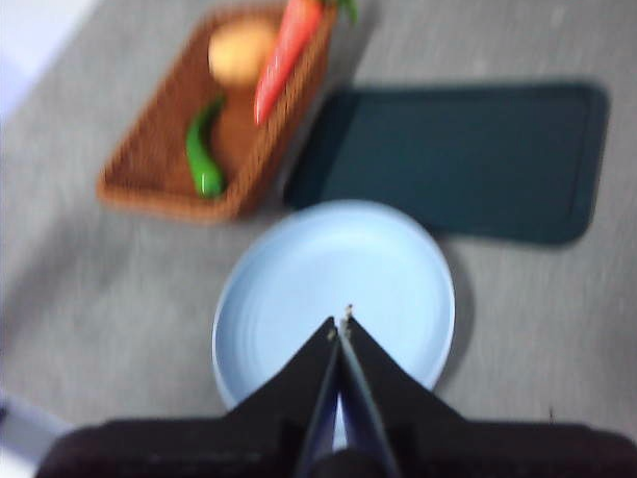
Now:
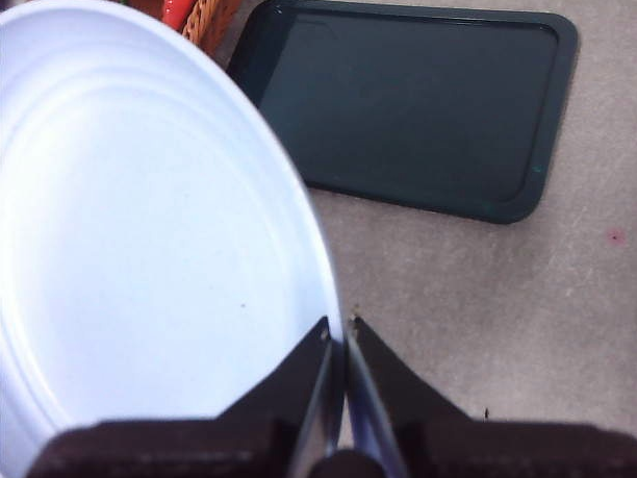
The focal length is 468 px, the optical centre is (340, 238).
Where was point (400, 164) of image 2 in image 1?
[459, 202]
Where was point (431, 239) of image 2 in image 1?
[490, 262]
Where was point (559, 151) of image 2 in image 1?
[601, 185]
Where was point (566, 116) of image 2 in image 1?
[605, 157]
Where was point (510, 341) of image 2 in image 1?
[570, 347]
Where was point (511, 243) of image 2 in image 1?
[564, 263]
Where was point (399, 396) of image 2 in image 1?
on the gripper
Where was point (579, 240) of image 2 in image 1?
[626, 257]
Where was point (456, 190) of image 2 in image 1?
[510, 220]
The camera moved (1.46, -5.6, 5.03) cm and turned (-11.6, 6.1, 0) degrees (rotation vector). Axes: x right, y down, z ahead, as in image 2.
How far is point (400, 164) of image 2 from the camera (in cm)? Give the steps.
Same point in image 1: (459, 202)
Lens distortion: small
Corrected for the turn = (459, 202) rotated by (11.6, -6.1, 0) degrees = (410, 106)
Shift in y = 106 − 164 = -58 px
Pixels from centre = 106 − 238 = -132 px
Depth = (focal length × move down − pixels from centre × move ahead) ÷ shift = (468 × (-5.6) − (-132) × 5.03) ÷ (-58) = (-2620.8 − (-663.96)) ÷ (-58) = -1956.84 ÷ (-58) = 33.7 cm
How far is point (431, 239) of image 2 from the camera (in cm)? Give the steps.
Same point in image 1: (490, 262)
Lens distortion: small
Corrected for the turn = (490, 262) rotated by (11.6, -6.1, 0) degrees = (438, 167)
Shift in y = 167 − 239 = -72 px
Pixels from centre = 167 − 238 = -71 px
Depth = (focal length × move down − pixels from centre × move ahead) ÷ shift = (468 × (-5.6) − (-71) × 5.03) ÷ (-72) = (-2620.8 − (-357.13)) ÷ (-72) = -2263.67 ÷ (-72) = 31.4 cm
